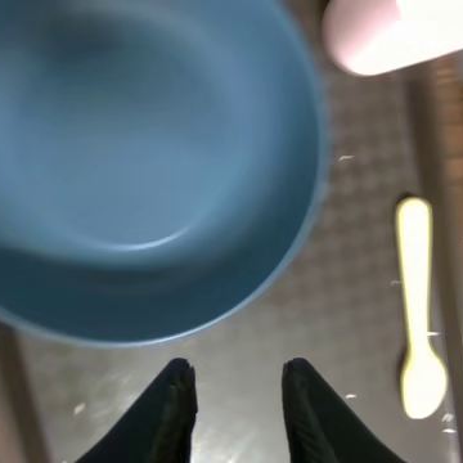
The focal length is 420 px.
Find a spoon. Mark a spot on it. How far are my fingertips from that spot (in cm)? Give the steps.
Where the fingertips would meet: at (230, 379), depth ~ 9.5 cm
Spoon: at (425, 378), depth ~ 29.8 cm
Forward = object depth - fingertip depth = 29.8 - 9.5 = 20.3 cm
Right of the fingertips ~ 13.7 cm
Down from the fingertips ~ 7.2 cm
Distance = sqrt(forward**2 + right**2 + down**2) = sqrt(20.3**2 + 13.7**2 + 7.2**2) = 25.5 cm
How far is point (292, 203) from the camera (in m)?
0.231
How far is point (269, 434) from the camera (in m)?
0.274
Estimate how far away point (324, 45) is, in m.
0.273
